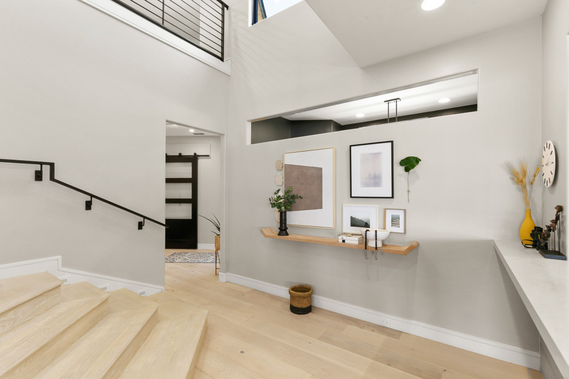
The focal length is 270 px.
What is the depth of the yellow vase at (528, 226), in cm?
195.0
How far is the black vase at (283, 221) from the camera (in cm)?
319.9
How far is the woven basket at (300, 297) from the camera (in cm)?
293.6
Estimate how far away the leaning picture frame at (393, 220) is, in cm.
258.2
